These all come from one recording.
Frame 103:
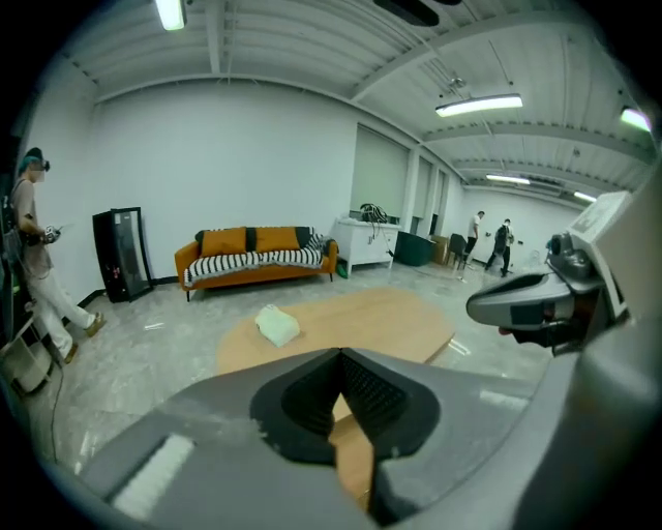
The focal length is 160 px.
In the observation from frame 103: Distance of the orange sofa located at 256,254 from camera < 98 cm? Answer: No.
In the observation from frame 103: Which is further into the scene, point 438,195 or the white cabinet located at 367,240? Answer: Point 438,195.
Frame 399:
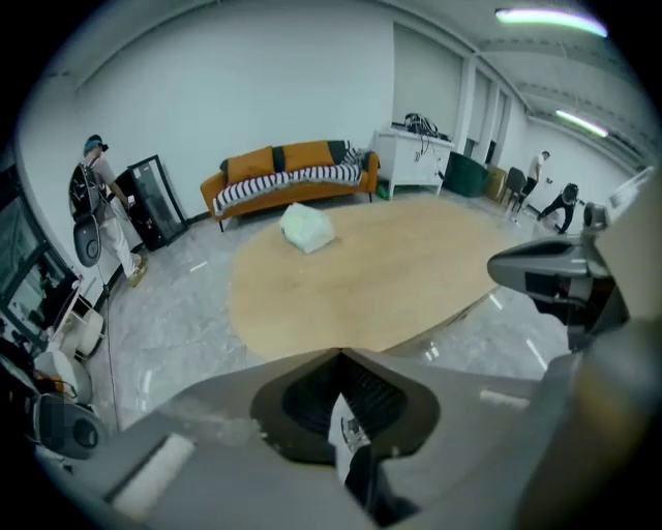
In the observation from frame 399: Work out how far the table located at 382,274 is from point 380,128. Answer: 231 cm.
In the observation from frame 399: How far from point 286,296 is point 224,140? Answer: 212 cm.
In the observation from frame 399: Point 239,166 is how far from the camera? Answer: 131 cm.
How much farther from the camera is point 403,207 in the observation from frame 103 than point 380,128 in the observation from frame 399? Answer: 153 cm.
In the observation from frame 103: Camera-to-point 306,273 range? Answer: 174 cm.
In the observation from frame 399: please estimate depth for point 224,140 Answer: 124 cm.
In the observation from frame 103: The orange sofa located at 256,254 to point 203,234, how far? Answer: 74 cm.
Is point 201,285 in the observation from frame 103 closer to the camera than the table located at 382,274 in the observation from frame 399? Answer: No.
